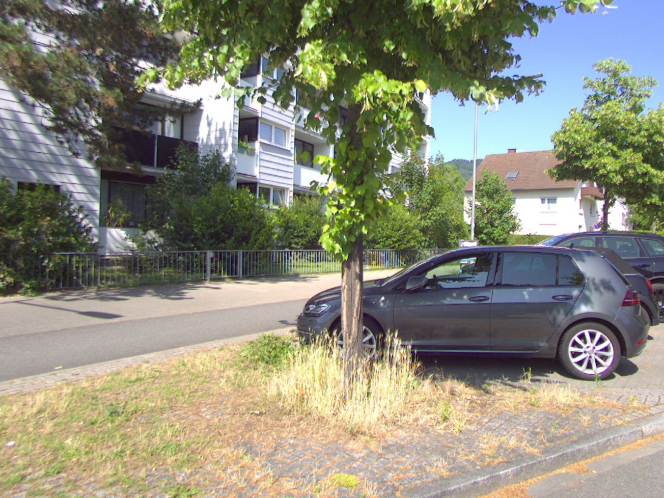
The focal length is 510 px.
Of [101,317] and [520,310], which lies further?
[101,317]

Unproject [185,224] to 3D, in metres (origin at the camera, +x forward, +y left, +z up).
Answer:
(14.71, 4.27, 0.69)

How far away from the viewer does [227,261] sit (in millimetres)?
14818

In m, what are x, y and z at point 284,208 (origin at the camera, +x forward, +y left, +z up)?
(4.15, 0.39, 0.32)

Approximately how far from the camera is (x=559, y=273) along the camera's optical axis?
573 centimetres

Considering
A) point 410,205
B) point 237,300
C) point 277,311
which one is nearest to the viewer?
point 277,311

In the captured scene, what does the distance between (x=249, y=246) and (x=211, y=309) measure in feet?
18.9

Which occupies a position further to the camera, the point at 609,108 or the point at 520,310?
the point at 609,108

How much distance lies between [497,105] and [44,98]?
763 centimetres

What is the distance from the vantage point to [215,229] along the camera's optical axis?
1451 cm

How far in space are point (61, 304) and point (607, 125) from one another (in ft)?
41.8

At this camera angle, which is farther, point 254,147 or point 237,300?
point 254,147

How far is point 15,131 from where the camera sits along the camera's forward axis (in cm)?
1476

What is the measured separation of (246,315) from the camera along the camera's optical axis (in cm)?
873

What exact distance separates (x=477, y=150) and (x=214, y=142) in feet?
33.8

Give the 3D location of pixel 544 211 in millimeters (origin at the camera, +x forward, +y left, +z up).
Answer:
(54035, -22761, 3954)

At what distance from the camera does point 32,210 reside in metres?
10.9

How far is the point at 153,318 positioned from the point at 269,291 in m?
4.12

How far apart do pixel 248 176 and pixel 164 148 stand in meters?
3.37

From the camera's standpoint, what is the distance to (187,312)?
878 cm

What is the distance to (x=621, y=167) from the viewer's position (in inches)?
480

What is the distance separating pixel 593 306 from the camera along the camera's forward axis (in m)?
5.57

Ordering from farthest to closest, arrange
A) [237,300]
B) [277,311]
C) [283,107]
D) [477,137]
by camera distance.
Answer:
[477,137] > [237,300] > [277,311] > [283,107]
